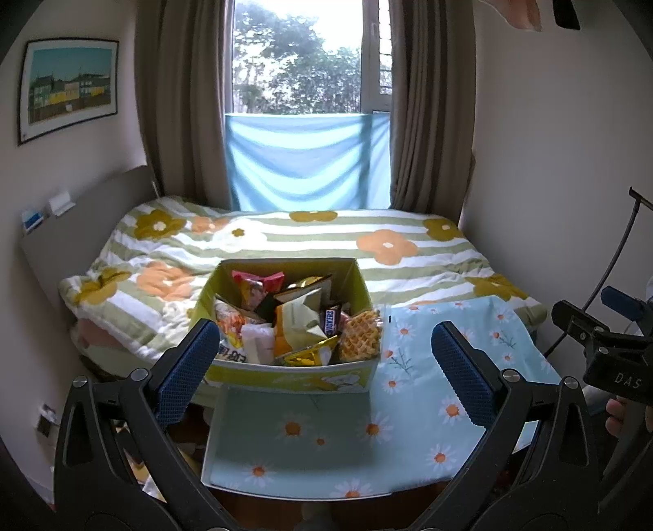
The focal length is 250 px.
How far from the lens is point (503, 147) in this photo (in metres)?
1.045

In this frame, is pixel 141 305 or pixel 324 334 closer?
pixel 324 334

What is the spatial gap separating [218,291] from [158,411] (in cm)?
48.5

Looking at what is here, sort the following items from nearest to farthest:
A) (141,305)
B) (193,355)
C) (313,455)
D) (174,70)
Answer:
1. (193,355)
2. (313,455)
3. (141,305)
4. (174,70)

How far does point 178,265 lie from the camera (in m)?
0.982

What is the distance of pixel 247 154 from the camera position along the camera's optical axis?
5.092 feet

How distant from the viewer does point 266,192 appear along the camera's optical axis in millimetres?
1692

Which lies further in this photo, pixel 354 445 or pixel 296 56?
pixel 296 56

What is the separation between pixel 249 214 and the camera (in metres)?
1.461

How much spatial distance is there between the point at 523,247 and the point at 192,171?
205.2cm

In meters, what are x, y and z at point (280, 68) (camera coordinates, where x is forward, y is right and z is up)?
(1.343, -0.303, 1.233)

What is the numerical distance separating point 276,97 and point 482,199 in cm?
148.1

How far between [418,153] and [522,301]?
106.7 centimetres

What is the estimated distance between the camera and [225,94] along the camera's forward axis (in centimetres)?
133.2

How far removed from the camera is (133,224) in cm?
106.0

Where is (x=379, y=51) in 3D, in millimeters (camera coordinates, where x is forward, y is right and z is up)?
(1268, 363, 1357)

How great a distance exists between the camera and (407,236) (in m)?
1.290
